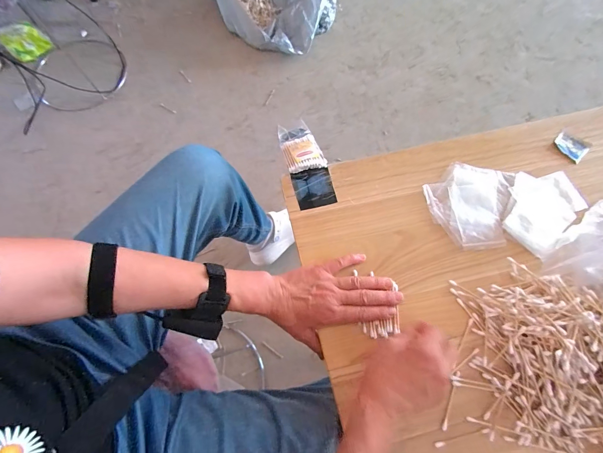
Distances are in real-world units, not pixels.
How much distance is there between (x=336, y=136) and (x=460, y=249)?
79.2 centimetres

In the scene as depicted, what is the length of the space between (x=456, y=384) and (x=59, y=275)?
448 mm

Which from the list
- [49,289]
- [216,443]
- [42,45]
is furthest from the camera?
[42,45]

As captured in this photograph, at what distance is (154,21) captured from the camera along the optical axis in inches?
51.49

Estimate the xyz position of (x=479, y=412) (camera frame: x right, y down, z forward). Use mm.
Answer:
(219, 230, 370)

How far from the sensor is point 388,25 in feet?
4.272

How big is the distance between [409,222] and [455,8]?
4.565 ft

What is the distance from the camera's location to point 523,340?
0.379 m

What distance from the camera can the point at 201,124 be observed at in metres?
1.102

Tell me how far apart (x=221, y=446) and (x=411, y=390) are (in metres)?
0.230

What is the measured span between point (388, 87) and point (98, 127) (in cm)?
112.1

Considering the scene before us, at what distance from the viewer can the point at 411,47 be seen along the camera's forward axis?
4.083ft

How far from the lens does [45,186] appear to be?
1.057 metres

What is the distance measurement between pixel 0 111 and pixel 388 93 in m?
1.488

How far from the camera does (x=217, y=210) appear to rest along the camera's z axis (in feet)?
1.643

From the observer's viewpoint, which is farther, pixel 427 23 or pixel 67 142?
pixel 427 23

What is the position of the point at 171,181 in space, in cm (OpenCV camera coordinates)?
(-19.4, -6.7, 44.4)

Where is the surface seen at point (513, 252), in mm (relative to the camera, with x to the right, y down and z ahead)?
(311, 38, 440)

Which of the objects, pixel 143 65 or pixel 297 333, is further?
pixel 143 65

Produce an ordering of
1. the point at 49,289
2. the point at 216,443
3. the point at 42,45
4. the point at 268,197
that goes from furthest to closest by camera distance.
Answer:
the point at 42,45, the point at 268,197, the point at 216,443, the point at 49,289

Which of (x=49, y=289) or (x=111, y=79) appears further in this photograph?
(x=111, y=79)

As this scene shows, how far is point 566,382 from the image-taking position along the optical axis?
35.2cm

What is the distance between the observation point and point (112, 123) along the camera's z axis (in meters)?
1.091
